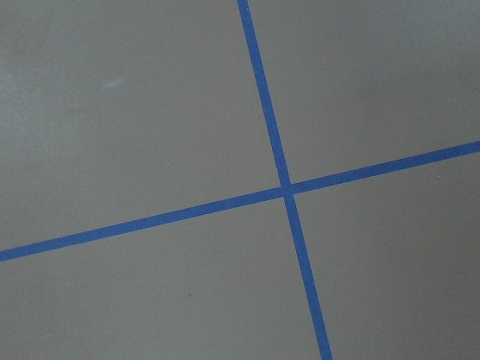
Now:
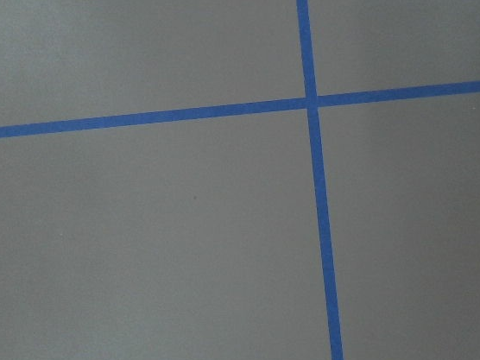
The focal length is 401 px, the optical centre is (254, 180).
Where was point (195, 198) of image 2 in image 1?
[190, 294]
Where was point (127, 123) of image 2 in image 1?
[119, 232]
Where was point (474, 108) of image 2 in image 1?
[439, 176]
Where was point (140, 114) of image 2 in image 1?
[130, 222]
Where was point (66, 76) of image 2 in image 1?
[59, 195]
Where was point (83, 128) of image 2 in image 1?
[79, 242]
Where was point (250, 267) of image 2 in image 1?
[251, 354]
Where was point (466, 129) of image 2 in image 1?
[435, 196]
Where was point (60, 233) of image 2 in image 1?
[69, 344]
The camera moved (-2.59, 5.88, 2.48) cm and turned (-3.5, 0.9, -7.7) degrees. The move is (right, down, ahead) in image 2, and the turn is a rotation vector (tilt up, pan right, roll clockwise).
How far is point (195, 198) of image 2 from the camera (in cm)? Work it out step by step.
In image 1: (190, 294)
Lens distortion: small
Without the rotation = (190, 294) rotated by (3.5, -0.9, 7.7) degrees = (172, 258)
Disparity in y = 258 - 198 = 60 px
Pixels from centre = 258 - 180 = 78 px
Depth = (focal length × move down - pixels from centre × move ahead) / disparity = (401 × 5.88 - 78 × 2.48) / 60 = (2357.88 - 193.44) / 60 = 2164.44 / 60 = 36.1 cm
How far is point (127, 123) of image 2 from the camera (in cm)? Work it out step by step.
In image 1: (119, 232)
Lens distortion: small
Without the rotation = (119, 232) rotated by (3.5, -0.9, 7.7) degrees = (108, 189)
Disparity in y = 189 - 123 = 66 px
Pixels from centre = 189 - 180 = 9 px
Depth = (focal length × move down - pixels from centre × move ahead) / disparity = (401 × 5.88 - 9 × 2.48) / 66 = (2357.88 - 22.32) / 66 = 2335.56 / 66 = 35.4 cm
